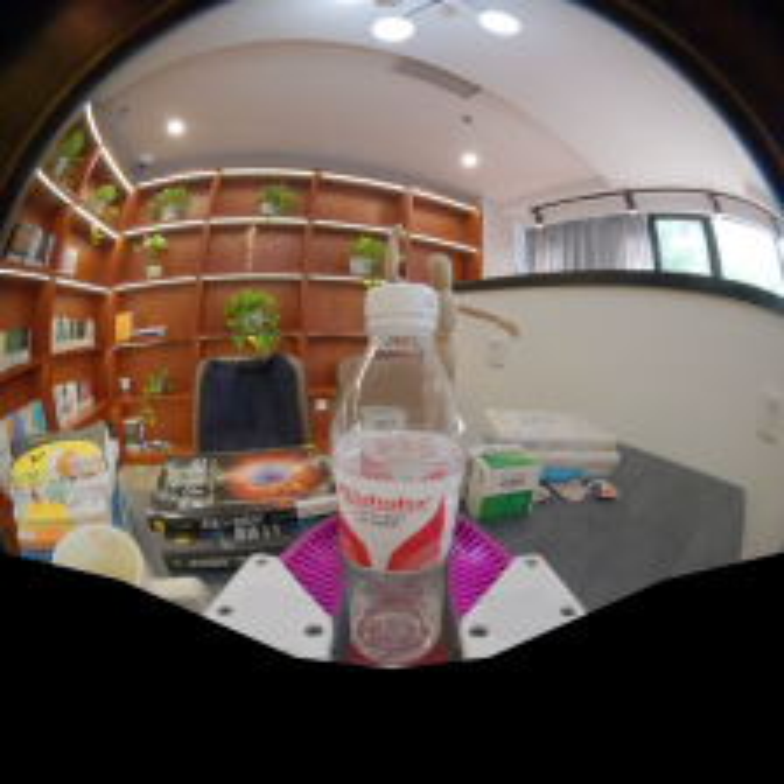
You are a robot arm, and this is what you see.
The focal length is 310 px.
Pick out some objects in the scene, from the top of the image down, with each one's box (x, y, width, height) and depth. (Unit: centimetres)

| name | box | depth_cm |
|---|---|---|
| green potted plant | [259, 182, 35, 35] | 178.9 |
| green potted plant | [133, 234, 35, 42] | 151.0 |
| wooden mannequin | [427, 252, 91, 130] | 34.3 |
| green potted plant | [224, 290, 56, 64] | 190.1 |
| dark office chair | [192, 354, 120, 98] | 81.9 |
| green potted plant | [140, 368, 35, 59] | 179.4 |
| white book | [483, 410, 133, 42] | 45.9 |
| green and white box | [466, 448, 76, 74] | 34.3 |
| black book | [147, 448, 189, 84] | 30.5 |
| black book | [161, 522, 143, 52] | 22.4 |

